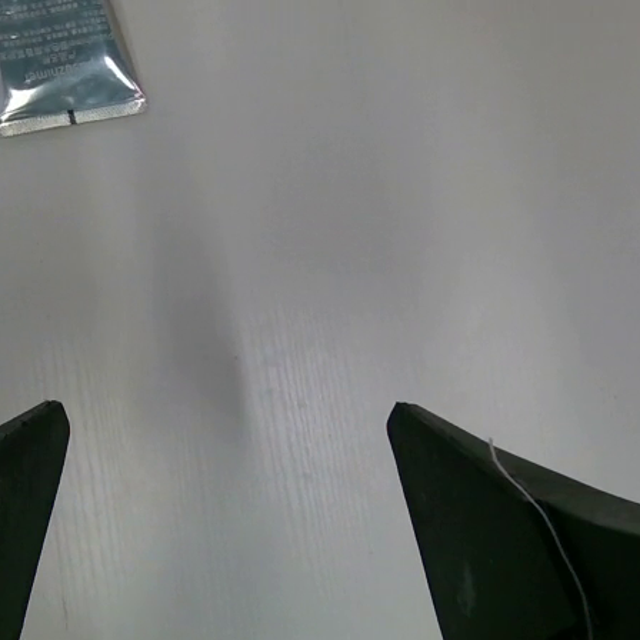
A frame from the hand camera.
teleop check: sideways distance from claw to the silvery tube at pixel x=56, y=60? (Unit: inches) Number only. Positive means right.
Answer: -3
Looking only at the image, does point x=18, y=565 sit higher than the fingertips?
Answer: no
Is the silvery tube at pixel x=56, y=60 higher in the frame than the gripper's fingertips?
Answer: yes
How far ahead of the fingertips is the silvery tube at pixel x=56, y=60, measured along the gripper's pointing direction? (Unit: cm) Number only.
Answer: 20
